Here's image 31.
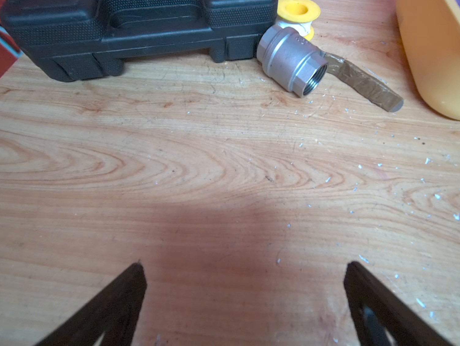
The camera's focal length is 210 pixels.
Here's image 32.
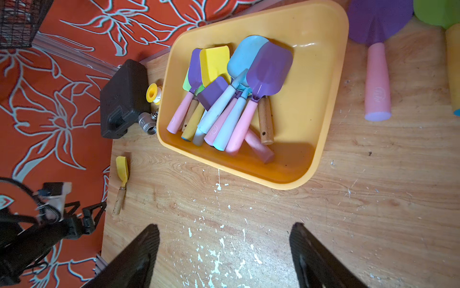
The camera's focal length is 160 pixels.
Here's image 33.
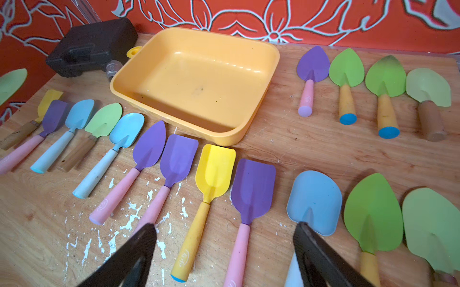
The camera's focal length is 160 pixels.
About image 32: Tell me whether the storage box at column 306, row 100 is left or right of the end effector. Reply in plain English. The side of the gripper that the storage box at column 306, row 100 is on is the right.
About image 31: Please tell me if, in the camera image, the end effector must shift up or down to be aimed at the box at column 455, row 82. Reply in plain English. Pointing the TCP at the box at column 455, row 82 means moving it in the image up.
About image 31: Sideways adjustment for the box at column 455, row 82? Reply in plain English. To be in line with the box at column 455, row 82, the fingertips should slide 18.3 centimetres right.
